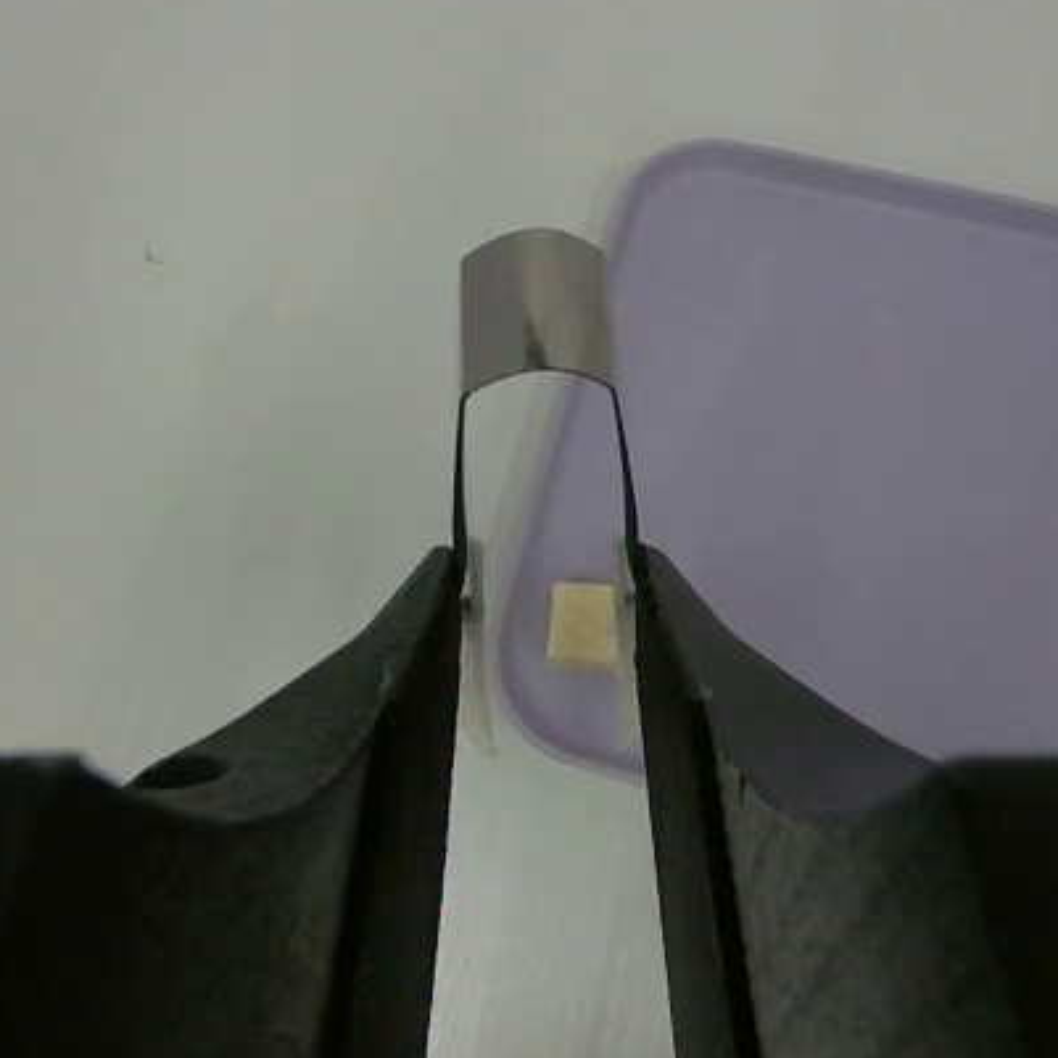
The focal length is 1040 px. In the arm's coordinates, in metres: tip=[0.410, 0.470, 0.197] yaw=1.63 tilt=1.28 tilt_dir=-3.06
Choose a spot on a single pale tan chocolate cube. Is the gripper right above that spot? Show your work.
Single pale tan chocolate cube: pixel (579, 621)
Going straight down, the gripper lands at: (584, 737)
Gap right in the picture: about -0.001 m
Gap up in the picture: about 0.032 m
Picture right, in the arm's axes = (cos(yaw), sin(yaw)) = (cos(1.63), sin(1.63)) = (-0.059, 0.998)
Picture up, in the arm's axes = (-sin(yaw), cos(yaw)) = (-0.998, -0.059)
Move = gap right * picture right + gap up * picture up = -0.001 * (-0.059, 0.998) + 0.032 * (-0.998, -0.059) = (-0.032, -0.003) m
Goal = tip + move = (0.410, 0.470) + (-0.032, -0.003) = (0.378, 0.467) m
Length of the move = sqrt((-0.032)^2 + (-0.003)^2) = 0.032 m
Lined up (within 0.02 m)? 0.032 >= 0.02, so no
